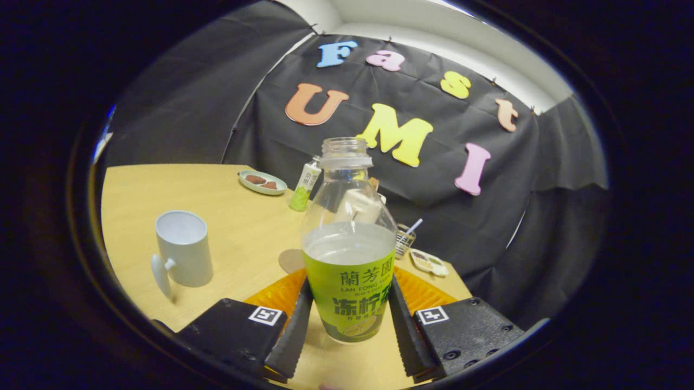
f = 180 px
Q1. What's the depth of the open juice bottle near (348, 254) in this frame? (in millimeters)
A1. 90 millimeters

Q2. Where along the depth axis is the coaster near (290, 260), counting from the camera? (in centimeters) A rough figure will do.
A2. 32 centimeters

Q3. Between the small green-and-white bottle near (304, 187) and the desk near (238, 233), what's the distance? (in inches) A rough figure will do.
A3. 12 inches

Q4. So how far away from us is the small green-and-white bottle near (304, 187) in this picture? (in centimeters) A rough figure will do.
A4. 58 centimeters

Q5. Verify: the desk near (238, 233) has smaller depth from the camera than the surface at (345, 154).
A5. no

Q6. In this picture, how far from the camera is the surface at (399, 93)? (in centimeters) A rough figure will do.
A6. 77 centimeters

